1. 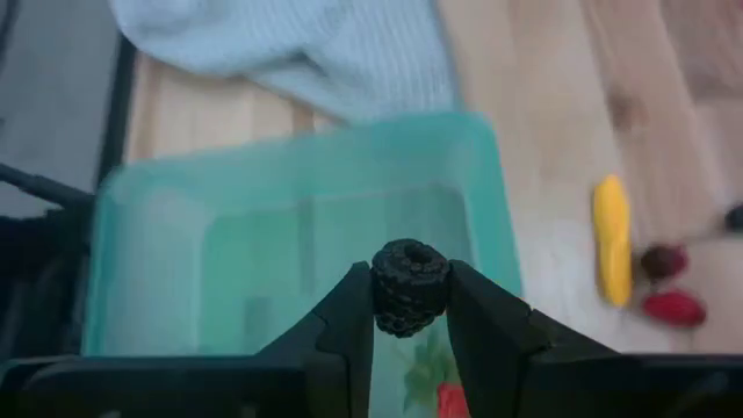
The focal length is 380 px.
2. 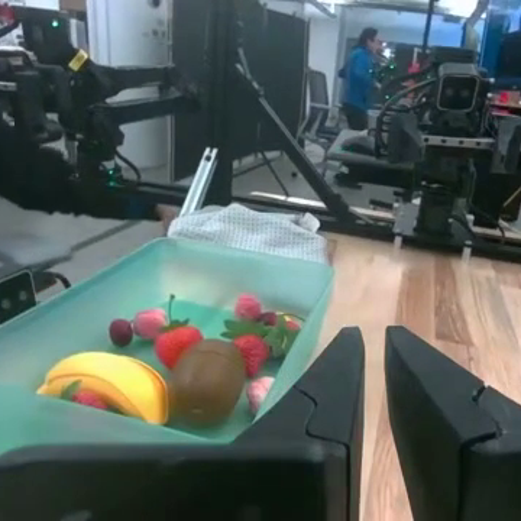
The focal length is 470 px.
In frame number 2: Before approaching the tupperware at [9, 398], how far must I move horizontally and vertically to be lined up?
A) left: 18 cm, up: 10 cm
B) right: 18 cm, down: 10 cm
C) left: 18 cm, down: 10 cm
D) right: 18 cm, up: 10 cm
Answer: C) left: 18 cm, down: 10 cm
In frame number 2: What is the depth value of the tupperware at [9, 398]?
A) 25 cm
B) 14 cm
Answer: A) 25 cm
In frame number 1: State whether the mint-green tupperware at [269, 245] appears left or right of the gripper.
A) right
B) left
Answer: B) left
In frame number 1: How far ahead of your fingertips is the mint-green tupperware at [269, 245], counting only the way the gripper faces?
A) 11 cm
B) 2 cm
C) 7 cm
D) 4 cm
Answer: A) 11 cm
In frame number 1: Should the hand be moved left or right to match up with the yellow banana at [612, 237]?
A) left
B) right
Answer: B) right
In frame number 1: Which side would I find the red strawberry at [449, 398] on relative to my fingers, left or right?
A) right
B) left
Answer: A) right
